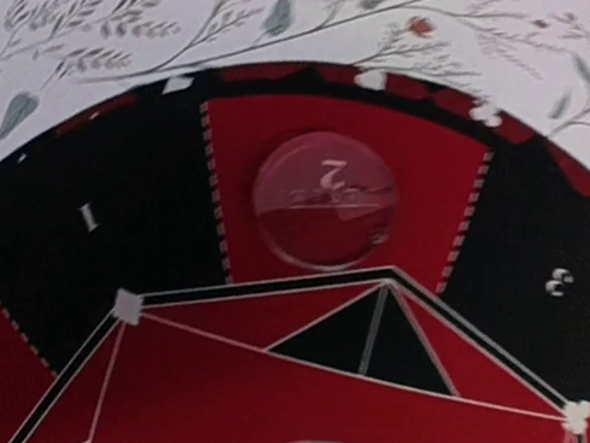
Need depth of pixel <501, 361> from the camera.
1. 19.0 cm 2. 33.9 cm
1. 19.0 cm
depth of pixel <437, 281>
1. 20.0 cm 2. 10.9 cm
1. 20.0 cm
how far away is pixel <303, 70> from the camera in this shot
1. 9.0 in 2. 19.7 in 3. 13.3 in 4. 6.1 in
1. 9.0 in
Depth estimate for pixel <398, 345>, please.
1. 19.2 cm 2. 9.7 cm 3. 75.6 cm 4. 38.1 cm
1. 19.2 cm
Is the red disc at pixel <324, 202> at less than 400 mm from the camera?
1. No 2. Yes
2. Yes
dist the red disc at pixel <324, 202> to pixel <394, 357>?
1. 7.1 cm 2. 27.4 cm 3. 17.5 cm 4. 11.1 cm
1. 7.1 cm
